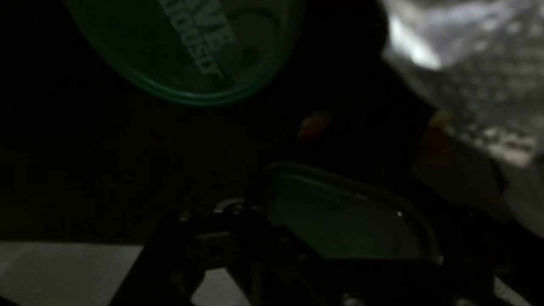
Order pixel (96, 282) and pixel (242, 94) by distance to the camera: which is closest? Return JSON. -> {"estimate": "pixel (242, 94)"}
If I'm looking through this camera, how far away is the round green lid seen at (199, 55)? Give it in cm. Return JSON. -> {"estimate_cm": 12.4}
